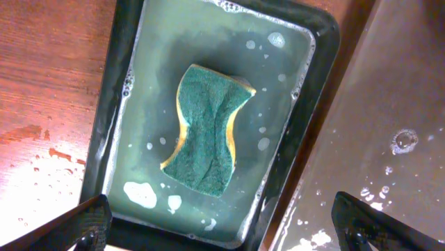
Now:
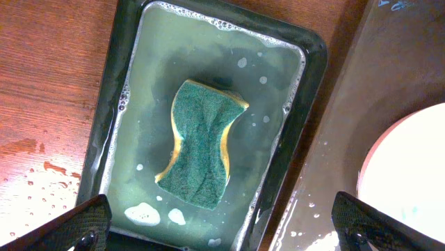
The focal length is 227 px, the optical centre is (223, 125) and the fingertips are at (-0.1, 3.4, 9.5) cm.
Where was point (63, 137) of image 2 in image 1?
[67, 124]
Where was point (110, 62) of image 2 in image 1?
[114, 46]
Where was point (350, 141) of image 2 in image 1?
[360, 129]
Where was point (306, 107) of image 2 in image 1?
[315, 92]
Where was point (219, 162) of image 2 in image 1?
[225, 148]
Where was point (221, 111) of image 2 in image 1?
[228, 96]
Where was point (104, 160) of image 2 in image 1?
[109, 146]
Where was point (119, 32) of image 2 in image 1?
[123, 14]
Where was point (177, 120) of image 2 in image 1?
[183, 106]
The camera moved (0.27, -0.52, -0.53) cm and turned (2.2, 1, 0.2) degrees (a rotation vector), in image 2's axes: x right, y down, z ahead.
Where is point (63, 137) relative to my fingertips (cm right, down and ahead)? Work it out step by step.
In image 1: (67, 124)
Lens distortion: small
With the camera's turn undone = (67, 124) rotated by (-2.2, -1, -0.2) degrees = (61, 133)
Shift in y = 133 − 137 = -4 px, too small to triangulate
Depth ≈ 24.6 cm
Right of the camera ≈ -17.5 cm
Down from the camera ≈ 1.3 cm
Offset = (right, down, depth) − fingertips = (-17.5, 1.3, 24.6) − (-0.1, 3.4, 9.5) = (-17.4, -2.1, 15.1) cm
Would the fingertips close on that exact spot? no
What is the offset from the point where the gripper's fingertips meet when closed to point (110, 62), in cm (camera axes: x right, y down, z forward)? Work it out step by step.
In image 1: (114, 46)
Lens distortion: small
With the camera's turn undone = (114, 46) rotated by (-2.2, -1, -0.2) degrees = (110, 55)
Shift in y = 55 − 62 = -7 px, too small to triangulate
Depth ≈ 21.7 cm
Right of the camera = (x − centre x) × depth / focal length = (110 − 223) × 21.7 / 227 = -10.8 cm
Down from the camera = (y − centre y) × depth / focal length = (62 − 125) × 21.7 / 227 = -6.0 cm
Offset = (right, down, depth) − fingertips = (-10.8, -6.0, 21.7) − (-0.1, 3.4, 9.5) = (-10.7, -9.4, 12.2) cm
Would the fingertips close on that exact spot? no
